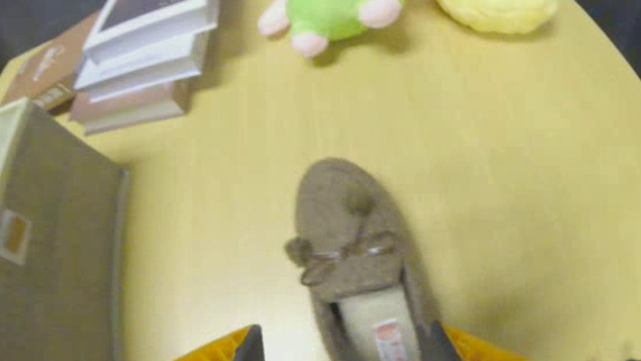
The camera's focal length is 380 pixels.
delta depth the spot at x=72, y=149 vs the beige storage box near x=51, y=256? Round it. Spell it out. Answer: Two inches
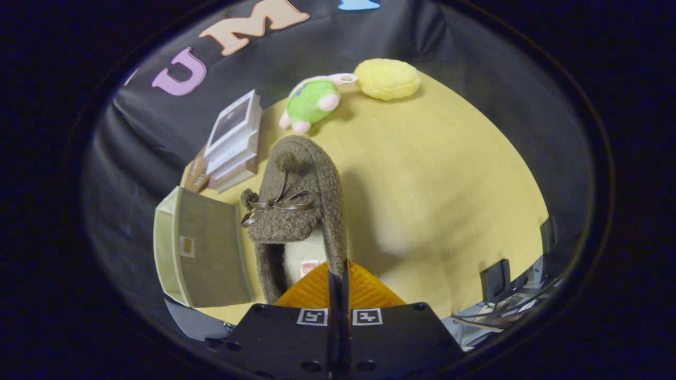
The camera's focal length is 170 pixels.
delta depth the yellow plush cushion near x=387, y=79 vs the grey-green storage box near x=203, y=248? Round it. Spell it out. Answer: Three inches
